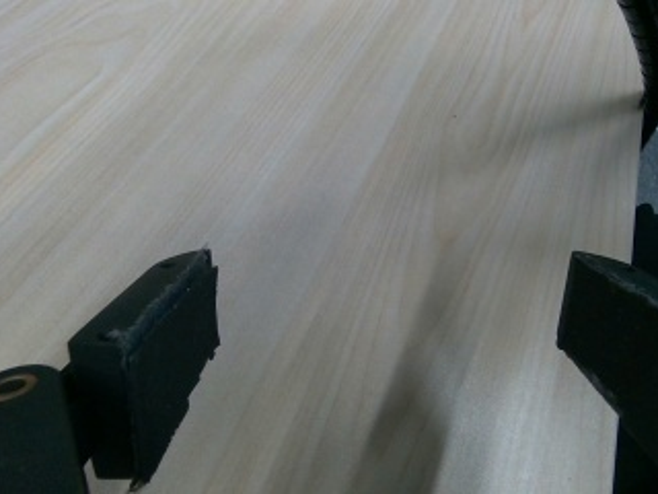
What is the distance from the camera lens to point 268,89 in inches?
7.70

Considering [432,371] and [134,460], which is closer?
[134,460]

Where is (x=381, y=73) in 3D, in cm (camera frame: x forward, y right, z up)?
(20.6, 2.5, 8.1)

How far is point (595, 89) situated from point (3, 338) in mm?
261

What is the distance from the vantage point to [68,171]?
0.548 ft

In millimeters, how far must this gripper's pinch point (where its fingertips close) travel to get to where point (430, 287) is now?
45

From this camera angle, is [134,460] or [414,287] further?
[414,287]

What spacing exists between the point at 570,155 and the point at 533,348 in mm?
94

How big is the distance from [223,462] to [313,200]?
0.091m

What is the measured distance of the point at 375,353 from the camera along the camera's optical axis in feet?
0.461

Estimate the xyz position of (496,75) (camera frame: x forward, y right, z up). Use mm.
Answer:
(212, 81, 83)

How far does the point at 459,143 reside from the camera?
7.38 inches

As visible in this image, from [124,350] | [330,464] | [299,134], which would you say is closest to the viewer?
[124,350]

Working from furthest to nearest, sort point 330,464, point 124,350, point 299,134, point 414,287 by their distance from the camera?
point 299,134 → point 414,287 → point 330,464 → point 124,350

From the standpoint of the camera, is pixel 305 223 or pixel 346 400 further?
pixel 305 223

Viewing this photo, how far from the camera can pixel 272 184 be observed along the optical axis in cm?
17.0

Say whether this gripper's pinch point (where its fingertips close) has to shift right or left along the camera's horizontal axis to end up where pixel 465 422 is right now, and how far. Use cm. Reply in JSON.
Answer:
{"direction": "right", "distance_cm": 2.6}

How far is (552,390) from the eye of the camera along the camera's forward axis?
0.138 meters

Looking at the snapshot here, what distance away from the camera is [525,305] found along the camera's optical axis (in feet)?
0.497

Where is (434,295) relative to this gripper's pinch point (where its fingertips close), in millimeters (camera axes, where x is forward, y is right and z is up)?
(39, 21, -9)

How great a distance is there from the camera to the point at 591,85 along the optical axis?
21.3 centimetres

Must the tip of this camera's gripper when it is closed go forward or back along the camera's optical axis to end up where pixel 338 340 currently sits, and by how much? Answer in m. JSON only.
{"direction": "forward", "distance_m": 0.029}

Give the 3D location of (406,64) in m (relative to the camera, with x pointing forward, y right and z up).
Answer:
(0.210, 0.037, 0.087)

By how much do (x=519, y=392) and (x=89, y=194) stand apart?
161mm

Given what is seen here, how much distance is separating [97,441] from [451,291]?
11.5 cm

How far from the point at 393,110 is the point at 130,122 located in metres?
0.109

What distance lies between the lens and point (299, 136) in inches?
7.20
